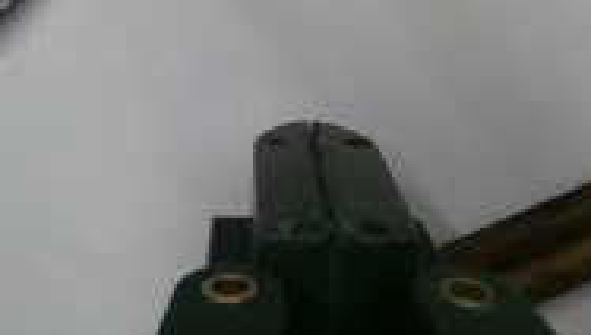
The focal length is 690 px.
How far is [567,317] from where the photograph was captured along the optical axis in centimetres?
10.5

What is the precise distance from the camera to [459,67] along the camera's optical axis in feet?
0.381

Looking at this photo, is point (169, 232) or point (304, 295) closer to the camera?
point (304, 295)

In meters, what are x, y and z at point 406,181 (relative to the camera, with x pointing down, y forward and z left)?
(0.002, 0.111, -0.017)

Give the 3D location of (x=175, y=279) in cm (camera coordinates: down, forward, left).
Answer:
(1.7, 10.7, 1.9)

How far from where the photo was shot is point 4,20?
122mm

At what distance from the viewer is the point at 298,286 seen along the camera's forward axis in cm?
7.4

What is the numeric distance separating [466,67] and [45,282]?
0.077 m

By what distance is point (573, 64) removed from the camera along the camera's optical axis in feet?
0.379

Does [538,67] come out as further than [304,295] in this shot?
Yes

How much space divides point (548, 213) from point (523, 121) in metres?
0.015

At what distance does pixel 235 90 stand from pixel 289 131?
13mm

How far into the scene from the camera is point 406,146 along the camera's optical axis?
112 mm

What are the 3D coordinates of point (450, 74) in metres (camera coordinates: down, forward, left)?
(-0.016, 0.116, -0.025)

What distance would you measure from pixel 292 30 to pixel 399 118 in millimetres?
24

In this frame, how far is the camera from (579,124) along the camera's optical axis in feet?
0.370

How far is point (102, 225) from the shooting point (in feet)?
0.360

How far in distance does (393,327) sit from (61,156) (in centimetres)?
6.6

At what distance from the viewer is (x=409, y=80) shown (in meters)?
0.116

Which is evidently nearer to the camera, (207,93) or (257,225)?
(257,225)
